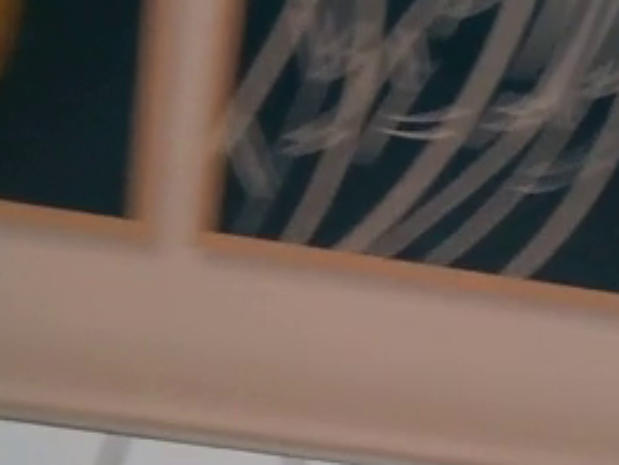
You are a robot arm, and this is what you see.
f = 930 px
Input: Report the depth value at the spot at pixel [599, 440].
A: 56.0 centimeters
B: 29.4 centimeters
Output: A
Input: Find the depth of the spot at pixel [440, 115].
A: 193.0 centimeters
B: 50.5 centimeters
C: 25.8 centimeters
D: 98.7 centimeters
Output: B
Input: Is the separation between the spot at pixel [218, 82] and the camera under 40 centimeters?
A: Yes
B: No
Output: B
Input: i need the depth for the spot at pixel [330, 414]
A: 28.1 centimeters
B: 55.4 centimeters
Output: B
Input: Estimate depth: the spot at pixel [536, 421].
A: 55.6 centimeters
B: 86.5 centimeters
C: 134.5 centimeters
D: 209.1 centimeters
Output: A
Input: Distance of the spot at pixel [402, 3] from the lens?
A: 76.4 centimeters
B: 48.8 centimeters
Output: B
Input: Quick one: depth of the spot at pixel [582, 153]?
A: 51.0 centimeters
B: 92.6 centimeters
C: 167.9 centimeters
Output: A
